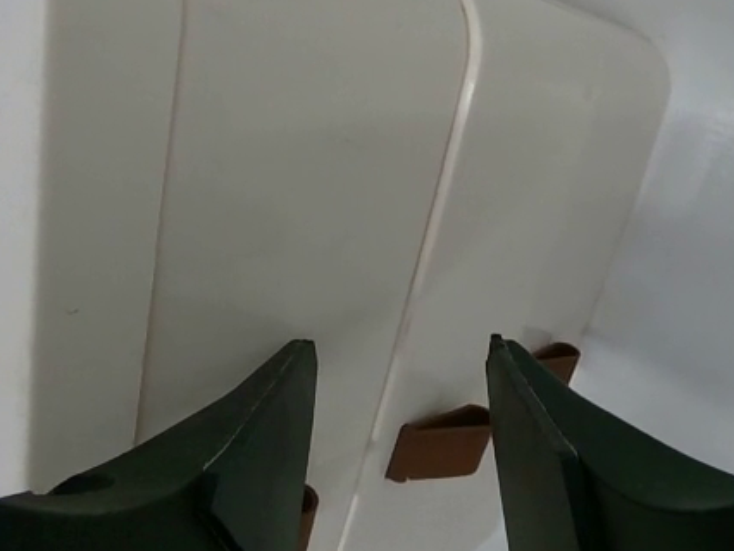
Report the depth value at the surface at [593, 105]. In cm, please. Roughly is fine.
Approximately 21 cm.
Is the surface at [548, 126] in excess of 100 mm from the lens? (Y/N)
Y
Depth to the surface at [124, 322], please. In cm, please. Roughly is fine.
Somewhere near 12 cm.
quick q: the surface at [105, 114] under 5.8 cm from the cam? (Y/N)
N
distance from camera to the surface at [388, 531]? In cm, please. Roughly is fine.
23 cm.
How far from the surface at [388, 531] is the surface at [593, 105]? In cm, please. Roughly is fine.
About 16 cm apart.
